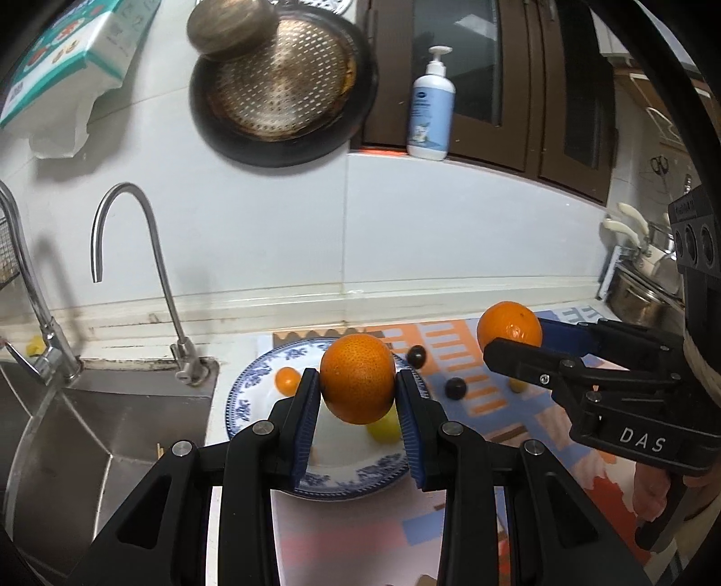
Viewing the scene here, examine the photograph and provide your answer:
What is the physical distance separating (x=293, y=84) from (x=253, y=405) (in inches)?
13.55

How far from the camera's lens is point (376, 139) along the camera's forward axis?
1.197ft

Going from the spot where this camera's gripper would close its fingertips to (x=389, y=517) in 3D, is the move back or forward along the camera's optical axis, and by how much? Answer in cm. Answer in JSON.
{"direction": "forward", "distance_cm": 4.8}

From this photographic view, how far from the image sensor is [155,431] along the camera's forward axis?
0.786 feet

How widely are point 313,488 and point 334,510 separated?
2.7cm

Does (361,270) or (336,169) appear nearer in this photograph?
(336,169)

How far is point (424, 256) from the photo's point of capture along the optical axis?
0.41 metres

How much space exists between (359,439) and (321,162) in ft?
1.04

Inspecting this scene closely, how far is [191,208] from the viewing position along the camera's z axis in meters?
0.30

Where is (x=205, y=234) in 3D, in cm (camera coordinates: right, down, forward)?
(-20.1, -9.6, 32.0)

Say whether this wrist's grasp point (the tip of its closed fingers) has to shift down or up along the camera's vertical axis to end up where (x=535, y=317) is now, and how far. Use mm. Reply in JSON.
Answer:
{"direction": "up", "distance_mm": 28}

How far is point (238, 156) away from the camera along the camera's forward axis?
268mm

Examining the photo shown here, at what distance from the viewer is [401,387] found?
0.10 m

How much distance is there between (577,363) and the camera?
0.09 metres

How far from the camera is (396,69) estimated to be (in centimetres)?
30.5

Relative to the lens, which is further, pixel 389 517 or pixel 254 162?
pixel 254 162

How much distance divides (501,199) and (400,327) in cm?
26.9

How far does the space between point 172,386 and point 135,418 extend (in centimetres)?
7.3

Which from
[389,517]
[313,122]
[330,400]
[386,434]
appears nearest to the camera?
[330,400]

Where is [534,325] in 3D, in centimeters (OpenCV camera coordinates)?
(9.9, 1.1, 13.2)

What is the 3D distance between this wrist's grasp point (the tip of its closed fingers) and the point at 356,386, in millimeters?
24

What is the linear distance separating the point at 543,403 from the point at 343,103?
42.9cm

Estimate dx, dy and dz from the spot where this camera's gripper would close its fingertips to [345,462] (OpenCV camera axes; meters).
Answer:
(-0.010, 0.106, 0.091)

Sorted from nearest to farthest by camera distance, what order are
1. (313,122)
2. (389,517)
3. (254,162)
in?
(389,517), (313,122), (254,162)

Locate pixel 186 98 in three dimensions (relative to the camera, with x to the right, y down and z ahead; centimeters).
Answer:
(-21.0, -25.4, 21.8)

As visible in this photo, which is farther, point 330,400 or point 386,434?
point 386,434

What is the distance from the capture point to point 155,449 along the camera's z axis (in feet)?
0.72
